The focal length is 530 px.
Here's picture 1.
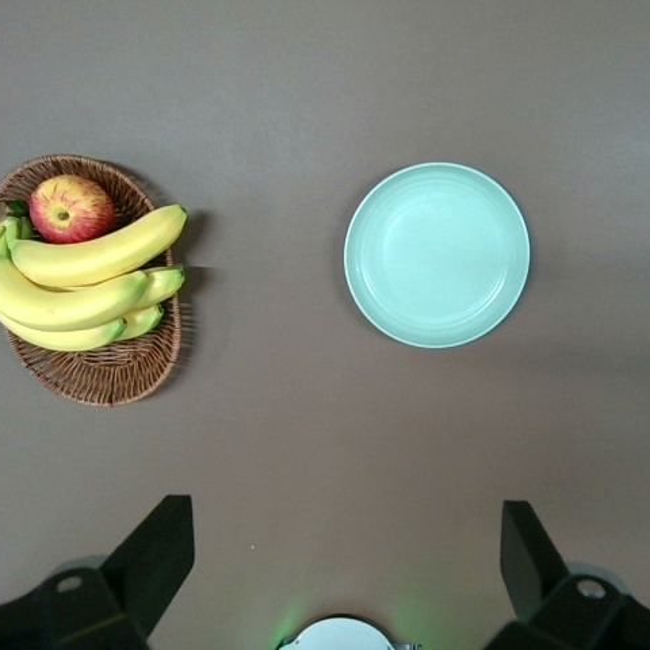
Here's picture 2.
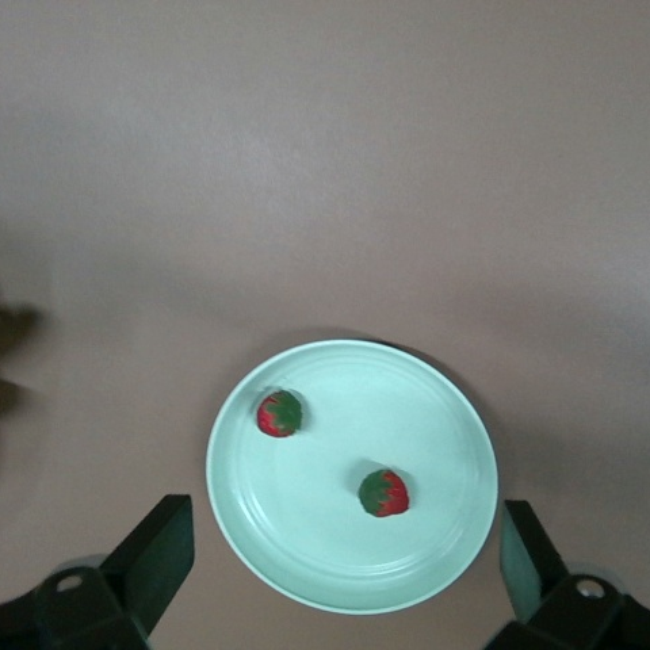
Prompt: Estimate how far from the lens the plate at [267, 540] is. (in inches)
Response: 15.0 in

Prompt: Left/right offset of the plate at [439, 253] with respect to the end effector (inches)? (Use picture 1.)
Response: right: 2.9 in

